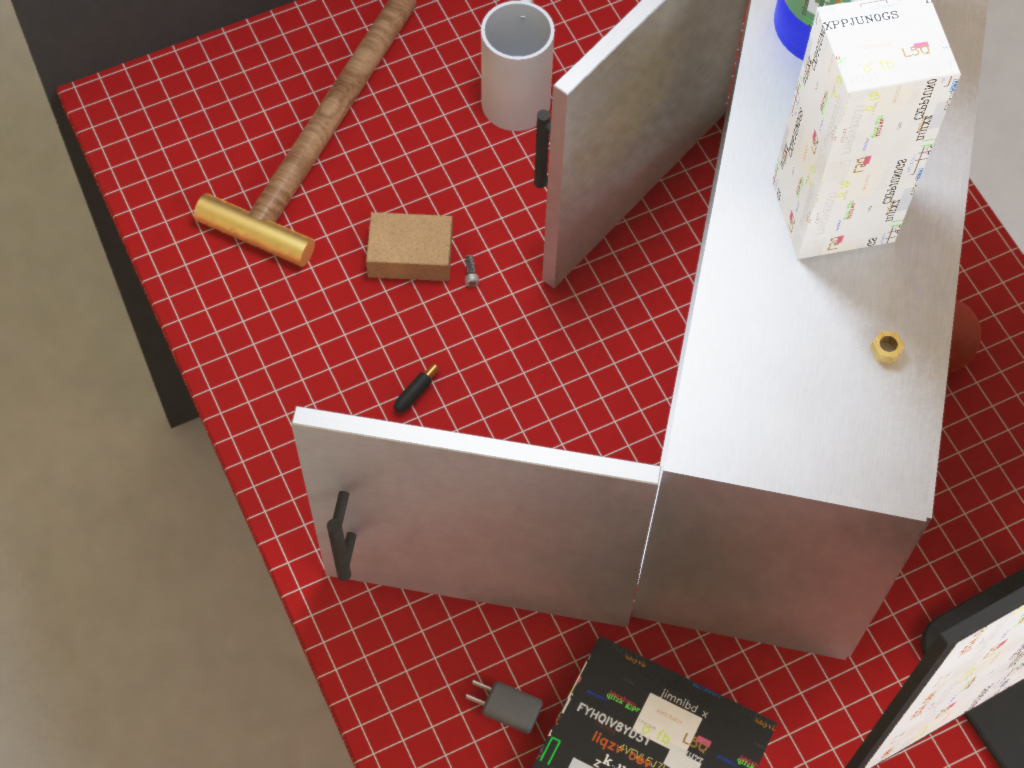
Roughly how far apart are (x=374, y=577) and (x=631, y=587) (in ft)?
0.723

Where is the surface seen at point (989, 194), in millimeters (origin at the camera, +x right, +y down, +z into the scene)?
(685, -272, 2527)

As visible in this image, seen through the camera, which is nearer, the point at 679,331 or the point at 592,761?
the point at 592,761

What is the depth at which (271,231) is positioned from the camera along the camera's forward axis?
157.8 cm

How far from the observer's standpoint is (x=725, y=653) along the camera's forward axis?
1433 mm

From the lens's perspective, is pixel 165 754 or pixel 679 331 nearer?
pixel 679 331

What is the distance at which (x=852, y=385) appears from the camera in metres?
1.215

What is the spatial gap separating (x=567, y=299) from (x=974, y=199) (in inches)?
15.54

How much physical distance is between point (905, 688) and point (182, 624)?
51.64 inches

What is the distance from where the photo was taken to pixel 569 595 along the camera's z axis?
139.7 cm

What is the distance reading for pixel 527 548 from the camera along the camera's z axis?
4.342 ft

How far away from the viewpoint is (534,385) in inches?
60.68

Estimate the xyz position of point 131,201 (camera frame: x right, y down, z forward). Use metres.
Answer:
(-0.350, -0.168, 1.621)

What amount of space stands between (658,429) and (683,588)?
197mm

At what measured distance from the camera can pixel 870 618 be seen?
1350 mm

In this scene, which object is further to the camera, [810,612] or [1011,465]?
[1011,465]

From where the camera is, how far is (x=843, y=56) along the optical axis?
109.4 centimetres
